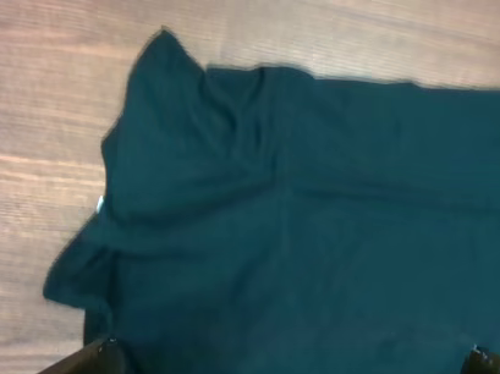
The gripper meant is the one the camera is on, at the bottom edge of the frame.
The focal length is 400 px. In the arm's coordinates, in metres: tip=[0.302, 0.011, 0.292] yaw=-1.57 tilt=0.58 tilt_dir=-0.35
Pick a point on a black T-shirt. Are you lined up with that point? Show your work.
Black T-shirt: pixel (346, 227)
Going straight down, the gripper lands at: (225, 281)
Gap right in the picture ≈ 0.123 m
Gap up in the picture ≈ 0.056 m
Picture right, in the arm's axes = (cos(yaw), sin(yaw)) = (cos(-1.57), sin(-1.57)) = (0.001, -1.000)
Picture up, in the arm's axes = (-sin(yaw), cos(yaw)) = (1.000, 0.001)
Move = gap right × picture right + gap up × picture up = 0.123 × (0.001, -1.000) + 0.056 × (1.000, 0.001) = (0.056, -0.123) m
New position = tip + move = (0.302, 0.011) + (0.056, -0.123) = (0.358, -0.112) m
Distance to move = √(0.056² + (-0.123)²) = 0.135 m
Lined up (within 0.02 m)? 0.135 ≥ 0.02, so no
